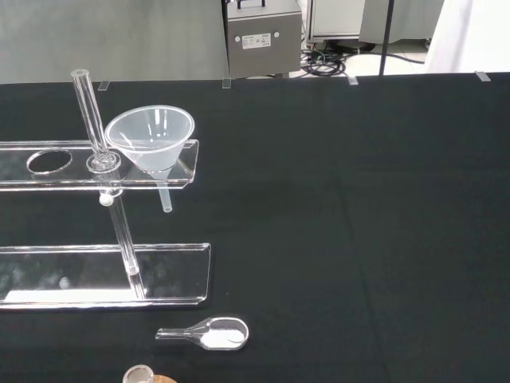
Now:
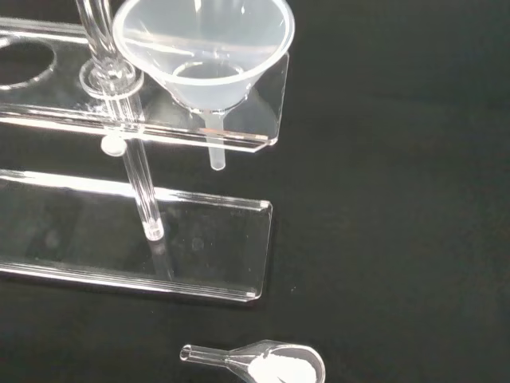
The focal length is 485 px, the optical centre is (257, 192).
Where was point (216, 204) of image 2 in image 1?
[173, 250]
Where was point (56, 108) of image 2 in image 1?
[73, 180]
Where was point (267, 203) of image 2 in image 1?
[207, 244]
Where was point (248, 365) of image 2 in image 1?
[200, 336]
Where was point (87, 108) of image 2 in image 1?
[90, 178]
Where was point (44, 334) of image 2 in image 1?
[63, 338]
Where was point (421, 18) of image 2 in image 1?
[307, 123]
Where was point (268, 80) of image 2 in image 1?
[188, 154]
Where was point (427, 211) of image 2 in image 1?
[314, 237]
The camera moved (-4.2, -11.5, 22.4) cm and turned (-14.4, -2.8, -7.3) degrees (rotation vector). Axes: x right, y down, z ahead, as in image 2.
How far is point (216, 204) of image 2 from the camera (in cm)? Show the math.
In image 1: (173, 250)
Lens distortion: small
With the camera's turn undone = (173, 250) rotated by (14.4, 2.8, 7.3) degrees = (198, 118)
Parallax in y = 118 - 204 = -86 px
Pixels from centre = 118 - 192 = -74 px
Depth = (focal length * move down - pixels from centre * move ahead) / parallax = (485 * (-11.5) - (-74) * 22.4) / (-86) = (-5577.5 - (-1657.6)) / (-86) = -3919.9 / (-86) = 45.6 cm
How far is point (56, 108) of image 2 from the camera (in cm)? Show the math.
In image 1: (73, 180)
Lens distortion: small
With the camera's turn undone = (73, 180) rotated by (14.4, 2.8, 7.3) degrees = (103, 33)
Parallax in y = 33 - 108 = -75 px
Pixels from centre = 33 - 192 = -159 px
Depth = (focal length * move down - pixels from centre * move ahead) / parallax = (485 * (-11.5) - (-159) * 22.4) / (-75) = (-5577.5 - (-3561.6)) / (-75) = -2015.9 / (-75) = 26.9 cm
